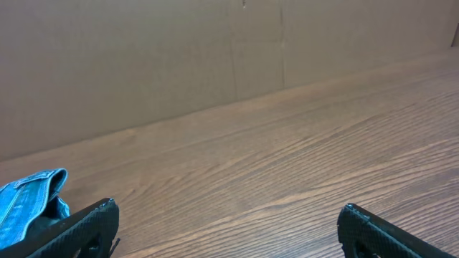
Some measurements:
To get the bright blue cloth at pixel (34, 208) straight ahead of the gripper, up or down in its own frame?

down

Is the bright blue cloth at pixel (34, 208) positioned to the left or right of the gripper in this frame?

left

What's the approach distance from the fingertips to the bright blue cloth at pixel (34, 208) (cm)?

12.4

